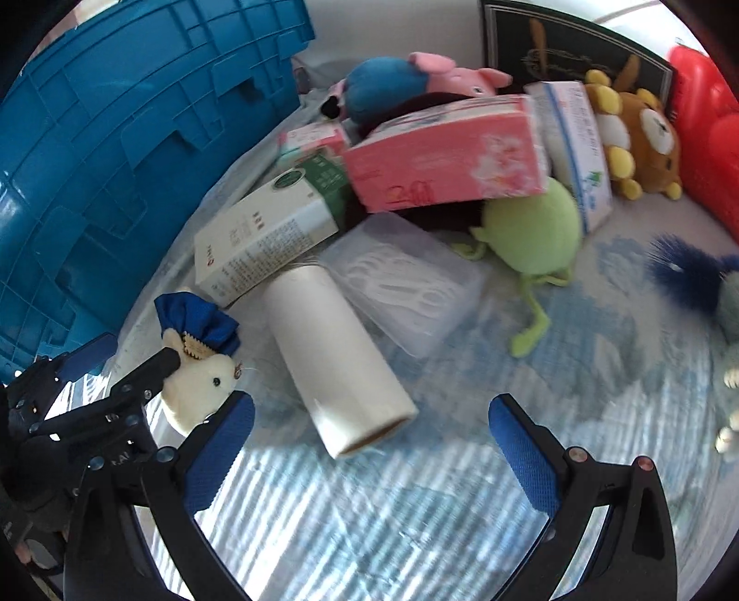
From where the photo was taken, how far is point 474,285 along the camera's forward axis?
0.478 ft

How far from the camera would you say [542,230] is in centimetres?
13.7

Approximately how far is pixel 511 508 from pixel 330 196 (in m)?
0.225

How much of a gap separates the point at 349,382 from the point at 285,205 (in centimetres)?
13.8

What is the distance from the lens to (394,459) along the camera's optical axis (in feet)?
0.454

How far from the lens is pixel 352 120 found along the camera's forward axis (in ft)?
0.827

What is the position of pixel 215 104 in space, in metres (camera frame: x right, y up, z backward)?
(-0.161, 0.218, -0.204)

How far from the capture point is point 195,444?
0.222 feet

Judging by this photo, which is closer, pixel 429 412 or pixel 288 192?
pixel 429 412

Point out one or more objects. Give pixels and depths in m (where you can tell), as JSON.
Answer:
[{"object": "clear plastic case", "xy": [407, 287]}, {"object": "blue-and-white box", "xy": [575, 153], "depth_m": 0.138}, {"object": "brown bear plush", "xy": [647, 144]}, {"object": "green plush", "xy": [531, 231], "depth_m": 0.141}, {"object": "white roll", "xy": [335, 361], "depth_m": 0.128}, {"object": "pink tissue pack", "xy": [446, 155], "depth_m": 0.127}]

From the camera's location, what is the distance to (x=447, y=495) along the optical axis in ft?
0.404

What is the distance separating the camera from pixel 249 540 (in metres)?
0.124

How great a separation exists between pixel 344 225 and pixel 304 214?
0.119 feet

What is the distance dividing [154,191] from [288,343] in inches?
9.28

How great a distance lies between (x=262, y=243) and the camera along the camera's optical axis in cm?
18.5

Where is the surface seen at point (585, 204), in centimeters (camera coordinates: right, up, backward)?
(16.6, 8.3, -15.7)

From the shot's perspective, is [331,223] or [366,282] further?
[331,223]

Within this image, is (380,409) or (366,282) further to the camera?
(366,282)
